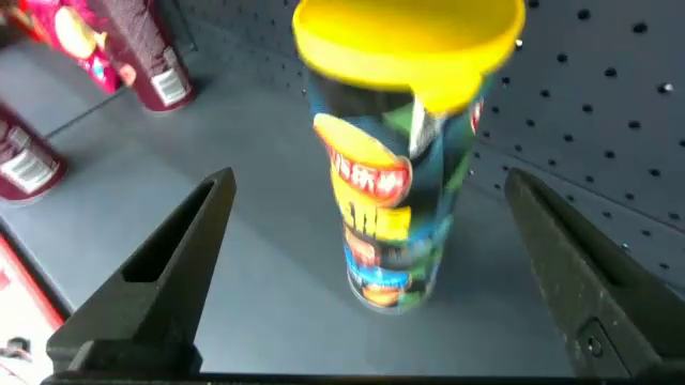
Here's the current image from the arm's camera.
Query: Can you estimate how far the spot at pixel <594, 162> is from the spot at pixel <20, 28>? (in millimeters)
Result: About 770 mm, straight-line.
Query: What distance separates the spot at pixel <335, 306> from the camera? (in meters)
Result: Roughly 0.260 m from the viewpoint.
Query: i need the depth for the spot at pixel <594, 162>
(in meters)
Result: Its depth is about 0.233 m.
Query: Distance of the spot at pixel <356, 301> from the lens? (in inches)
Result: It's 10.3 in away.
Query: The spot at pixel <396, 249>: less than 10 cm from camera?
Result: no
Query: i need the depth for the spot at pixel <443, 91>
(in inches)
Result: I'd estimate 3.7 in.
